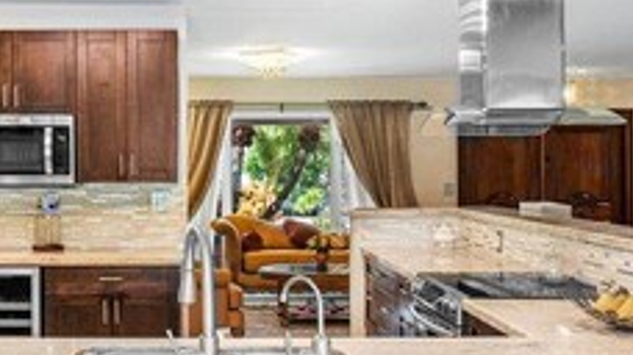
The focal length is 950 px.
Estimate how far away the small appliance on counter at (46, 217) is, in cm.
553.1
